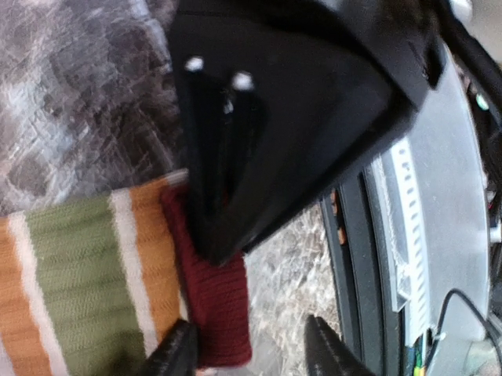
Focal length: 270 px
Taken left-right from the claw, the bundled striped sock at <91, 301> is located 5 cm left.
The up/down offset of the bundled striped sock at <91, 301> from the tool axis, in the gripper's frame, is 3 cm up.
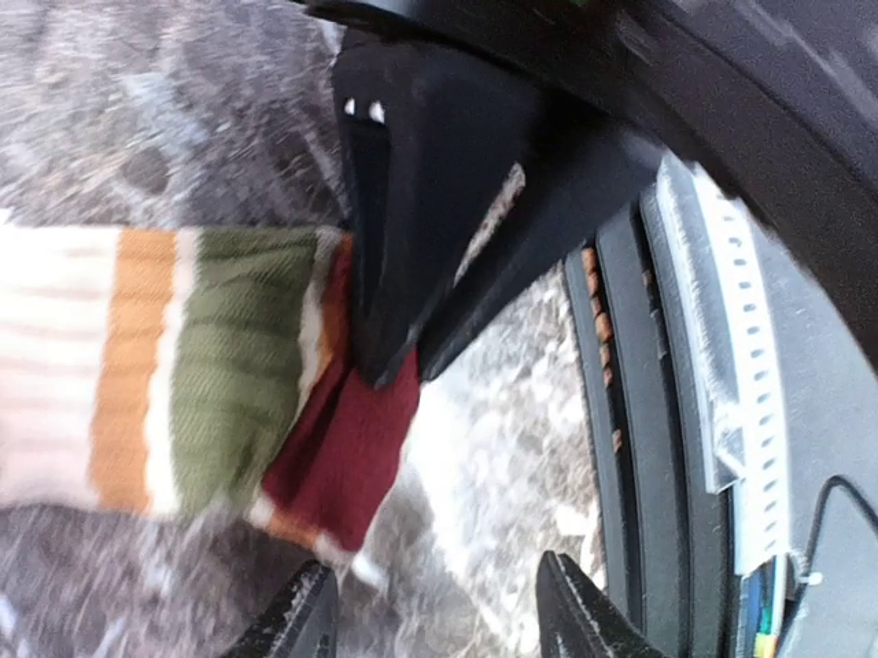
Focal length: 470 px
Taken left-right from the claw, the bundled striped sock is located 7 cm left.
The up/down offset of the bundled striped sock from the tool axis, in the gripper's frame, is 4 cm up.
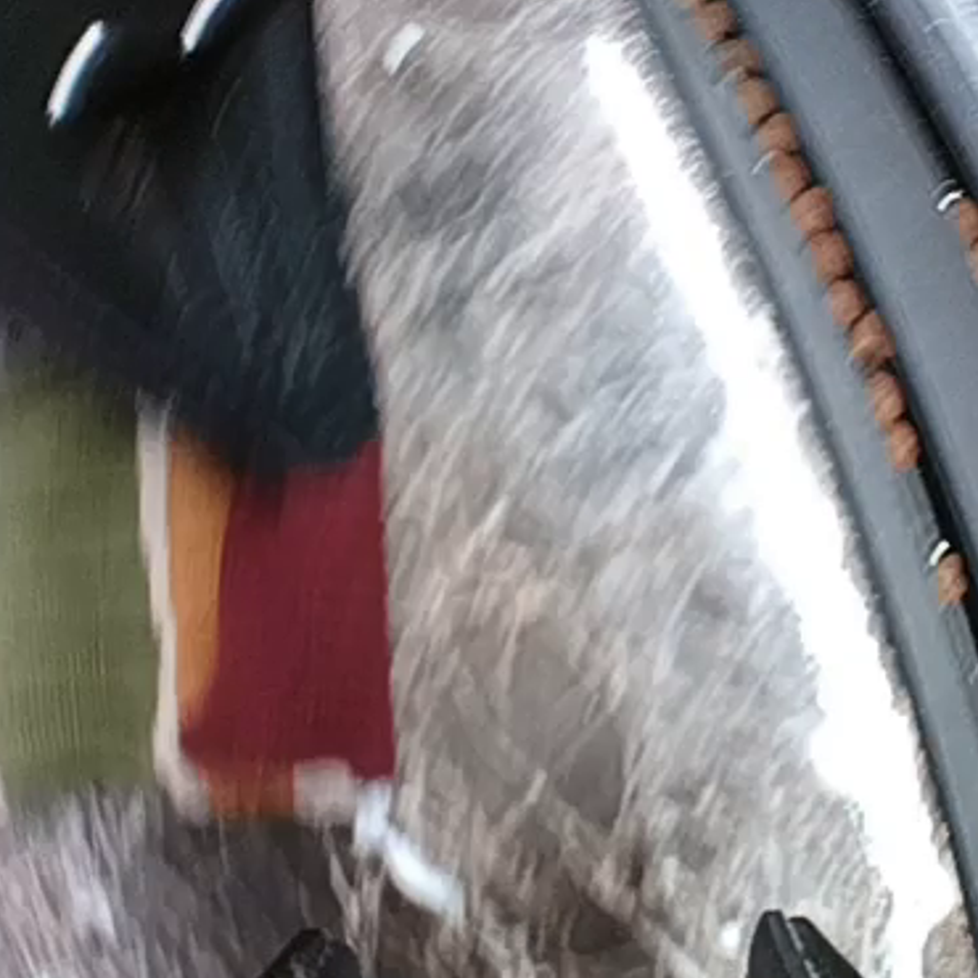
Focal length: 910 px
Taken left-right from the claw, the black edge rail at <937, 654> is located 6 cm right.
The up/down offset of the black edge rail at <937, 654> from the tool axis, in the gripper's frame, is 1 cm up.
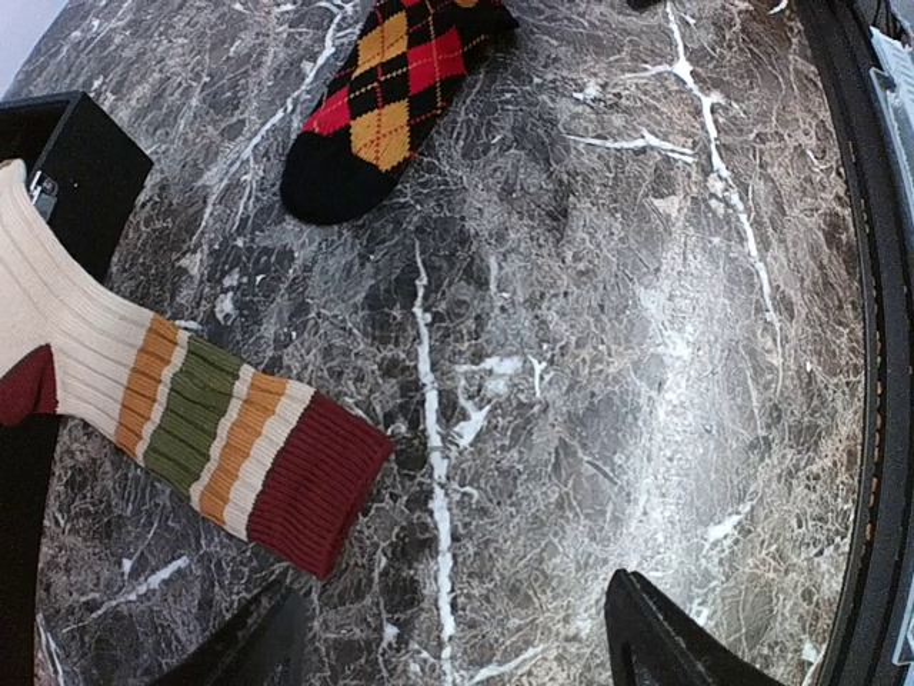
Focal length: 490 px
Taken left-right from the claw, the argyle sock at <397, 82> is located 3 cm left.
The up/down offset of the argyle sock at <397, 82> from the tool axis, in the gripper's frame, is 12 cm up.
